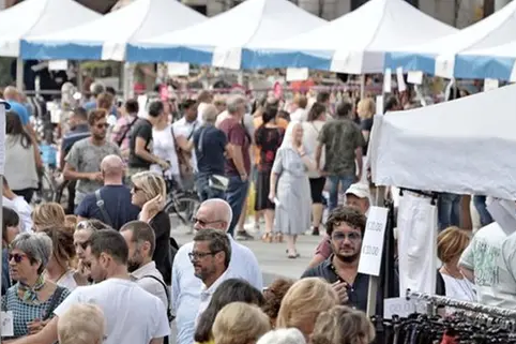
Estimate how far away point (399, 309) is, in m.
16.94
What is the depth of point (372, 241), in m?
17.25
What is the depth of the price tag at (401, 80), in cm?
4575.0
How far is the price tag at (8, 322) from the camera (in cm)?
1698.4
